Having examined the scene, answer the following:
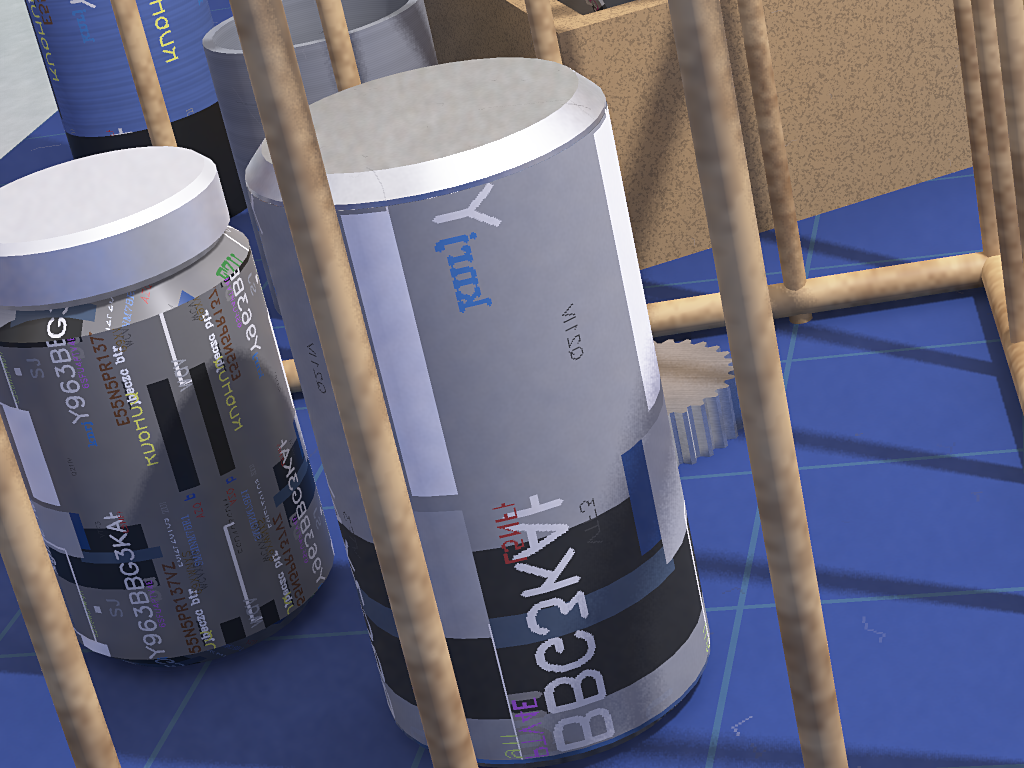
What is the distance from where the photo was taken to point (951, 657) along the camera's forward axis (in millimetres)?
402

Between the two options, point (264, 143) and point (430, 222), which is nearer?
point (430, 222)

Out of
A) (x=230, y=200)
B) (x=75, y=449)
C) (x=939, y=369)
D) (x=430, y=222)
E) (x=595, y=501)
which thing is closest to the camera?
(x=430, y=222)

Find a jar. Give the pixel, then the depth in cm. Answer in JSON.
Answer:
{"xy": [153, 410], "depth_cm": 42.8}

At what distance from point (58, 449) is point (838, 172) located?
0.277 m

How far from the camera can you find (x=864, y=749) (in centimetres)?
38.1

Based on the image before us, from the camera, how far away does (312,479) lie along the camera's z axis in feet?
1.540

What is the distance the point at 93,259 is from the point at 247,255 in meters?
0.039

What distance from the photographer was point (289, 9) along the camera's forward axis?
643 mm

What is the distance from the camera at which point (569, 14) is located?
596 millimetres

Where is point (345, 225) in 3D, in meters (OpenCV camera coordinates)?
(-0.028, -0.027, 0.350)

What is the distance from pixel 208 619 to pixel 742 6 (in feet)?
0.664

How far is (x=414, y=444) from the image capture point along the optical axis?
0.366 metres

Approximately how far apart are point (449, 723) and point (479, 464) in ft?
0.258

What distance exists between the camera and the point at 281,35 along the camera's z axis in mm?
254

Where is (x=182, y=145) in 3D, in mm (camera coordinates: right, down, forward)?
(-113, -82, 716)

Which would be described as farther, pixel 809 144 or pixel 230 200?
pixel 230 200

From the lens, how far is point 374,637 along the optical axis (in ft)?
1.323
